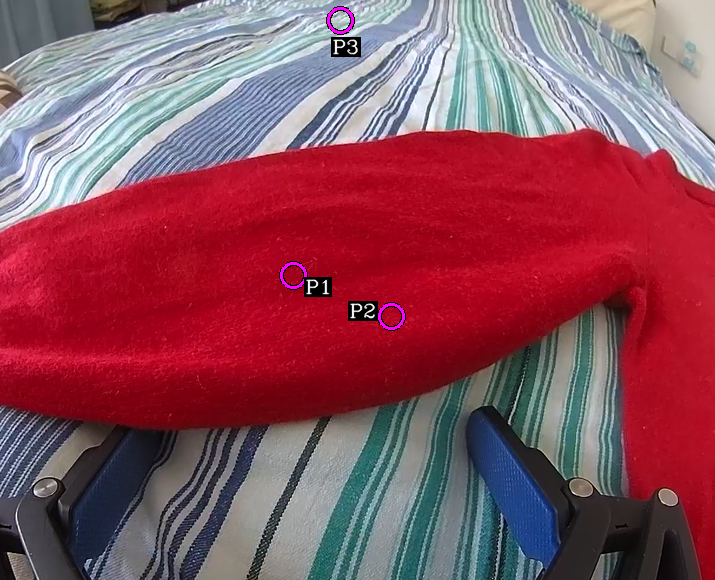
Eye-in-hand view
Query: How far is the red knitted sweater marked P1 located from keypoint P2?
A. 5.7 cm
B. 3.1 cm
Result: B. 3.1 cm
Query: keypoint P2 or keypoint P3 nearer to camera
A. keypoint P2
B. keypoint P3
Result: A. keypoint P2
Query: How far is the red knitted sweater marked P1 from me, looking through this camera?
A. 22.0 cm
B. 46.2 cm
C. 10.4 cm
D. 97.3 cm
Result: C. 10.4 cm
